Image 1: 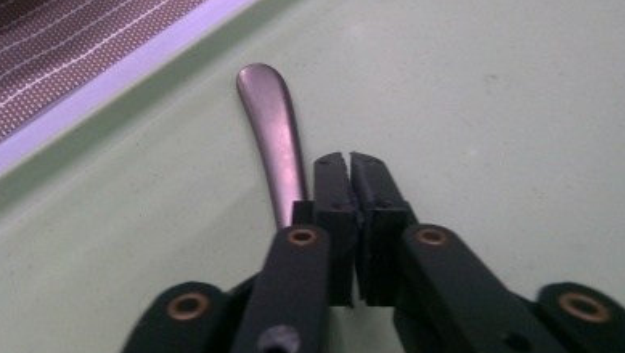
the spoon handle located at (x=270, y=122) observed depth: 12.9 cm
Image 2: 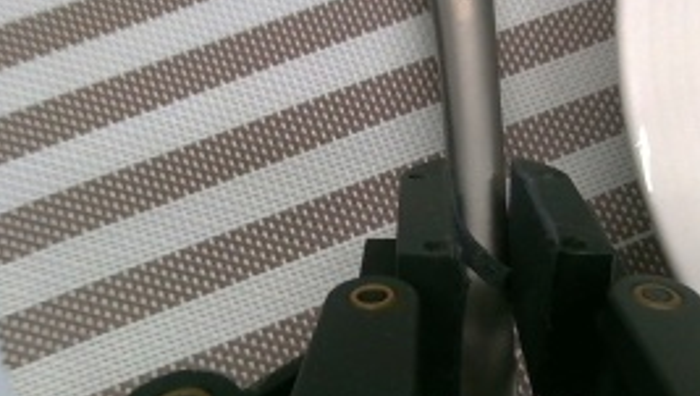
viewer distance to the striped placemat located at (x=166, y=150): 13.8 cm
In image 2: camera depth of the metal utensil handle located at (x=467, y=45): 10.6 cm
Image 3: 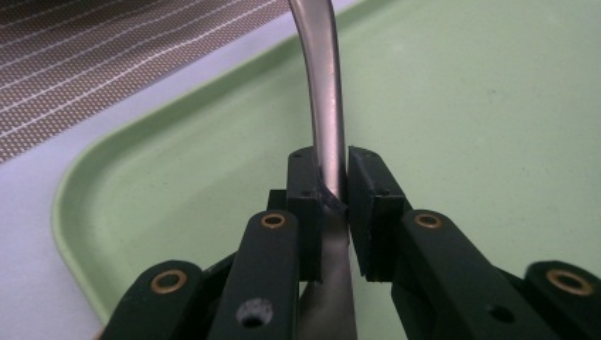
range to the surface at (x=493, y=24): 20.7 cm
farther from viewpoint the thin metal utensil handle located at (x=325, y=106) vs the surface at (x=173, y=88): The surface at (x=173, y=88)
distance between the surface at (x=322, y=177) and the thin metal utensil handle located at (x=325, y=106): 2.3 cm
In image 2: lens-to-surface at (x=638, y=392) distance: 6.1 cm
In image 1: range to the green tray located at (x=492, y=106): 14.0 cm
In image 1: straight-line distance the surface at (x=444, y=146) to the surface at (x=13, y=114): 16.7 cm
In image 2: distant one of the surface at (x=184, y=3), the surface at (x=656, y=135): The surface at (x=184, y=3)
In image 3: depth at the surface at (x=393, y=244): 7.9 cm
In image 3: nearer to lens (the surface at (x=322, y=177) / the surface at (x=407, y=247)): The surface at (x=407, y=247)
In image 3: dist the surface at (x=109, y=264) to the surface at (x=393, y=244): 10.0 cm
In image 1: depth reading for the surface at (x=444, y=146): 13.2 cm
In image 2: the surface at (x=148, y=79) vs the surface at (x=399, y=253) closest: The surface at (x=399, y=253)
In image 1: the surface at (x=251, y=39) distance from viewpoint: 14.7 cm
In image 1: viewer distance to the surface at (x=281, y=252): 6.7 cm
